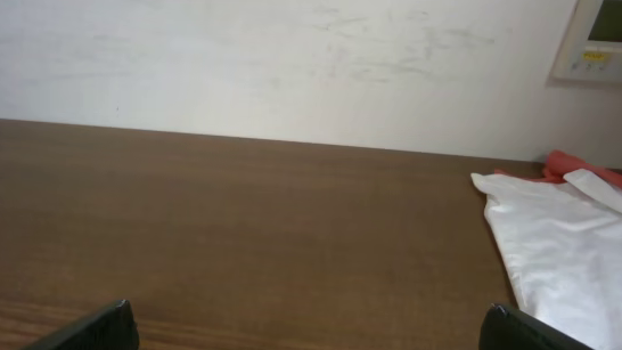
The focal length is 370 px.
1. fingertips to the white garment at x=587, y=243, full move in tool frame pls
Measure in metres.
Shift 0.307 m to the right, 0.156 m down and 0.273 m forward.
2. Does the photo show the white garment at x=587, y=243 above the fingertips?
Yes.
